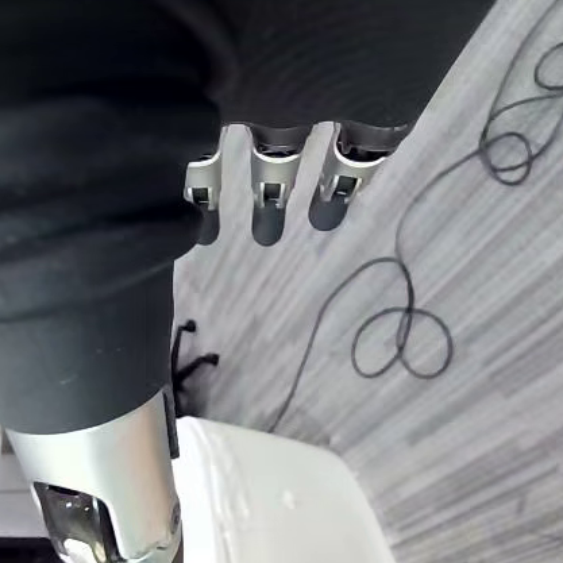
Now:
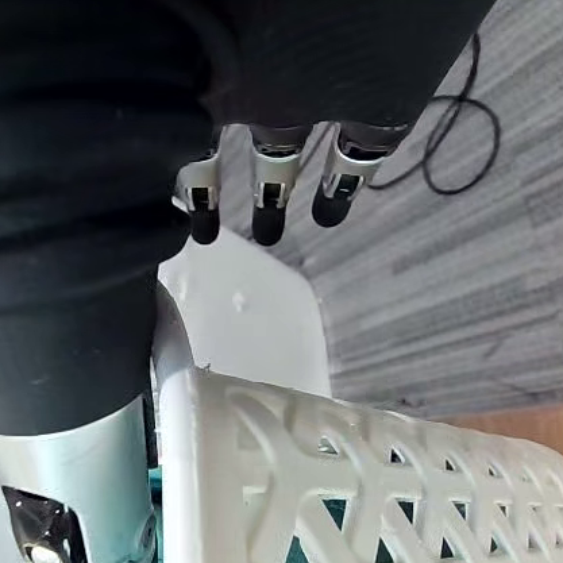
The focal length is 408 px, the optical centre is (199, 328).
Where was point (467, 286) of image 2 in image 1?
[477, 450]
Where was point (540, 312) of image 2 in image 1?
[543, 468]
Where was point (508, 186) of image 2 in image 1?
[472, 367]
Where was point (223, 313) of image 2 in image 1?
[279, 518]
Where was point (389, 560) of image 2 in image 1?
out of view
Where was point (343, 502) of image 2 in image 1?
out of view
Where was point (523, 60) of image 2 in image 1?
[442, 275]
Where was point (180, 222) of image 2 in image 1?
on the gripper
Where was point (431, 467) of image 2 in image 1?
out of view
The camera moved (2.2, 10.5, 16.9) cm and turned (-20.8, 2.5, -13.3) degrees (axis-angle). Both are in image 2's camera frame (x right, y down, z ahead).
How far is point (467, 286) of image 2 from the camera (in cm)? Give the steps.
In image 1: (477, 450)
Lens distortion: small
Corrected for the turn = (477, 450) rotated by (20.8, -2.5, 13.3) degrees = (420, 351)
Parallax in y = 351 - 286 = 65 px
Pixels from centre = 351 - 328 = 23 px
Depth = (focal length * move down - pixels from centre * move ahead) / parallax = (408 * 10.5 - 23 * 16.9) / 65 = (4284 - 388.7) / 65 = 3895.3 / 65 = 59.9 cm
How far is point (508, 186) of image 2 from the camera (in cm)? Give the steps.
In image 1: (472, 367)
Lens distortion: small
Corrected for the turn = (472, 367) rotated by (20.8, -2.5, 13.3) degrees = (449, 278)
Parallax in y = 278 - 186 = 92 px
Pixels from centre = 278 - 328 = -50 px
Depth = (focal length * move down - pixels from centre * move ahead) / parallax = (408 * 10.5 - (-50) * 16.9) / 92 = (4284 - (-845)) / 92 = 5129 / 92 = 55.8 cm
